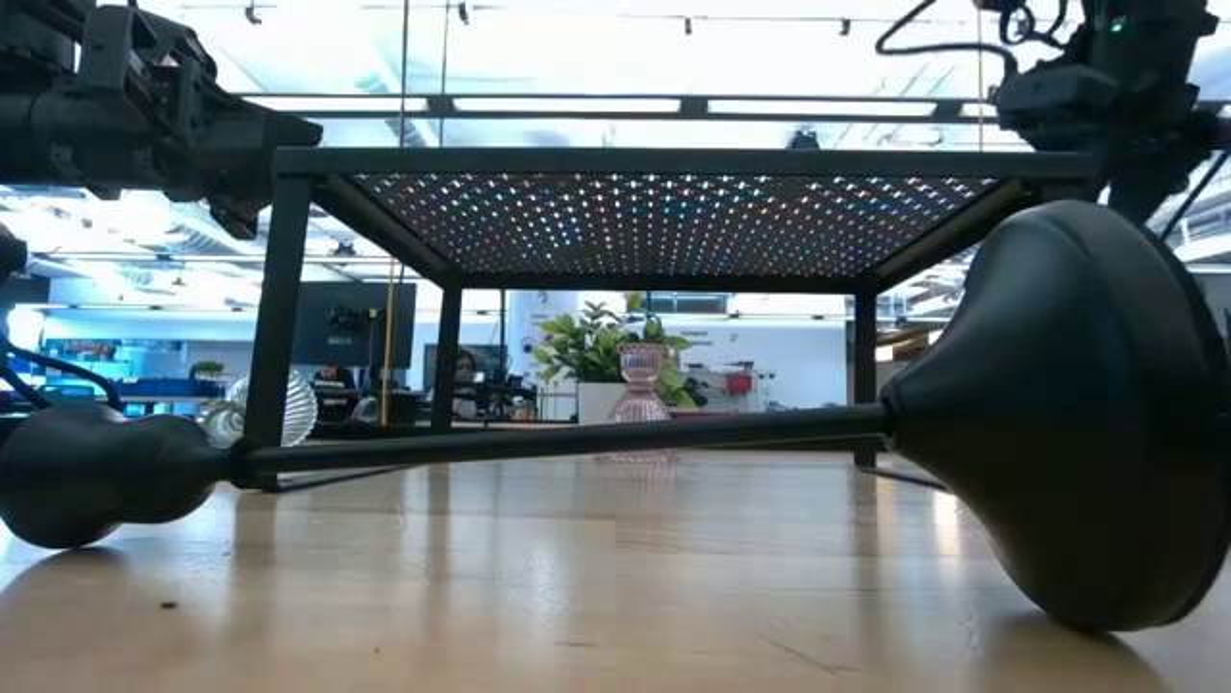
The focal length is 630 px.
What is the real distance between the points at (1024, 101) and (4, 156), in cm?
61.3
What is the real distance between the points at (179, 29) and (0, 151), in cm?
12.3
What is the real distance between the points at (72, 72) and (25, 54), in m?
0.024
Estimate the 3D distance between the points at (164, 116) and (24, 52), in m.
0.111
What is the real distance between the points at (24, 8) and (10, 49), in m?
0.028
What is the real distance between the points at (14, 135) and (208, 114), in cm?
10.4
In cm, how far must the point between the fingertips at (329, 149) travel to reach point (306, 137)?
2.6
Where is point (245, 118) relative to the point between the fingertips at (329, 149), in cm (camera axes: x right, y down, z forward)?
-3.4, -0.7, -3.9
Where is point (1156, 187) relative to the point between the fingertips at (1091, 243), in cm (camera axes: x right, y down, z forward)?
3.9, -3.7, -0.8
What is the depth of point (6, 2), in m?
0.370
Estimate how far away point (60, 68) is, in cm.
39.5
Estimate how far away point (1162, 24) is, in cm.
38.7
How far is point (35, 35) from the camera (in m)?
0.378
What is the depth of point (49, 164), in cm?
37.4
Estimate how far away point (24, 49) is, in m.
0.374
